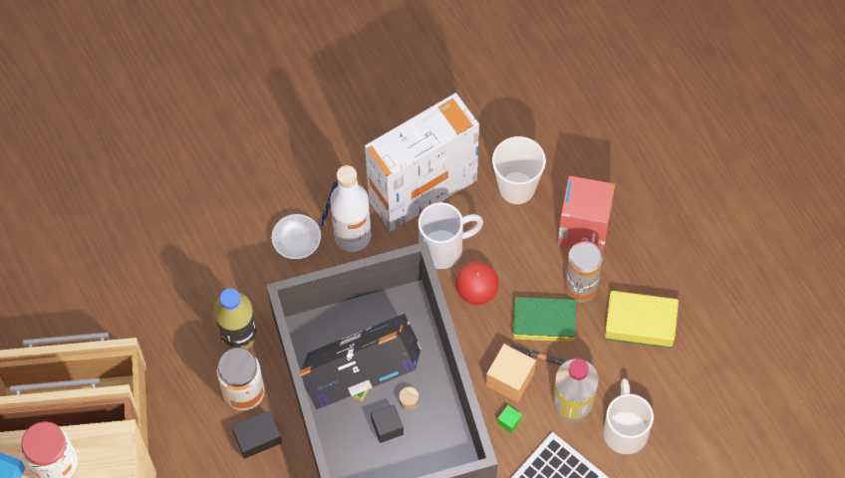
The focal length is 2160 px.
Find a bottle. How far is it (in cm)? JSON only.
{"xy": [350, 212], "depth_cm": 337.7}
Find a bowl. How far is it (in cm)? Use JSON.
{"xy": [296, 236], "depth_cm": 351.9}
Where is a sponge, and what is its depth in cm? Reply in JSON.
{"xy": [544, 319], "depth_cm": 343.3}
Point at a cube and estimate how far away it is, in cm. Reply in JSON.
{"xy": [509, 419], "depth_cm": 336.5}
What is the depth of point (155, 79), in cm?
364.2
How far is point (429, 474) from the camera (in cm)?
323.4
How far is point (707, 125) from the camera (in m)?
3.596
